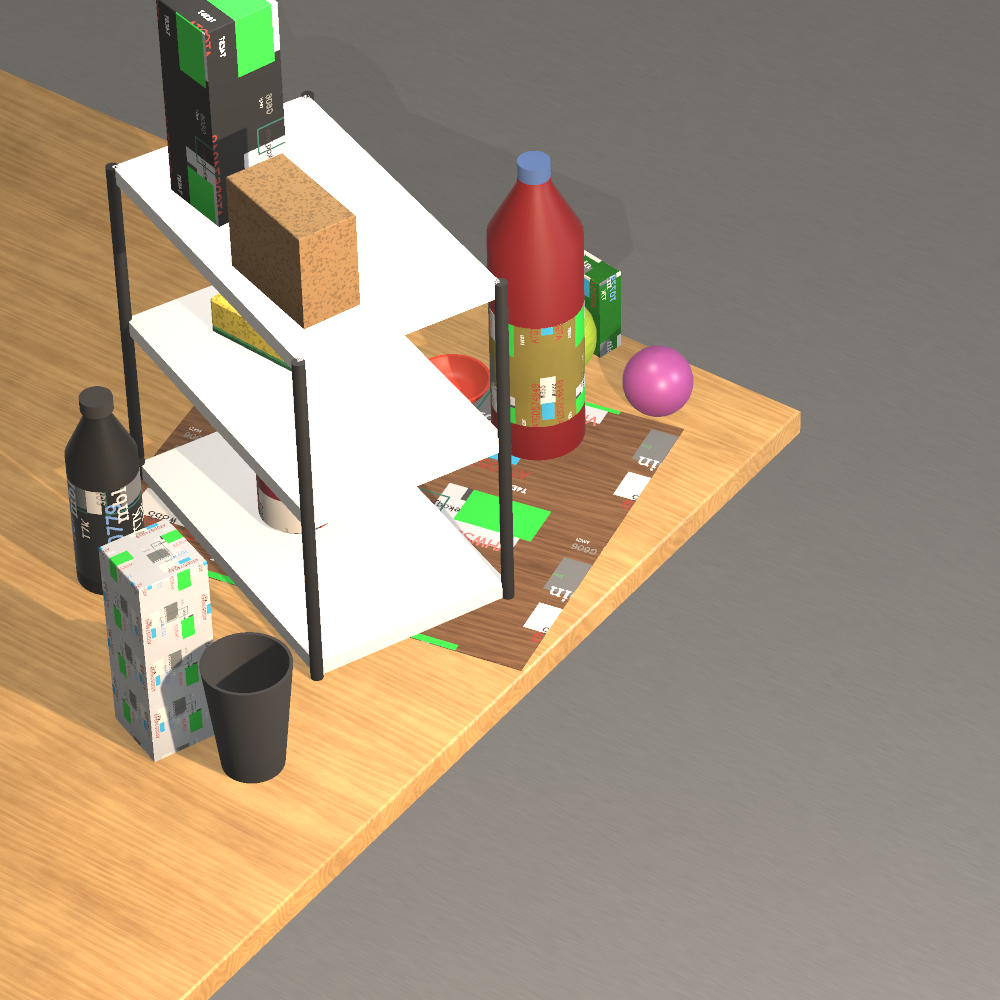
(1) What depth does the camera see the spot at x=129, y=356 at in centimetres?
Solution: 415 cm
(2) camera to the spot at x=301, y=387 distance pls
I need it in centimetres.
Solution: 382 cm
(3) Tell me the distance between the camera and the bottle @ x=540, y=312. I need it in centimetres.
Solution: 414 cm
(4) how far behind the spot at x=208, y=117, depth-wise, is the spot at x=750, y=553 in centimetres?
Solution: 137 cm
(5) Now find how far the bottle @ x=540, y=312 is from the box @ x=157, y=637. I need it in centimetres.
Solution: 51 cm
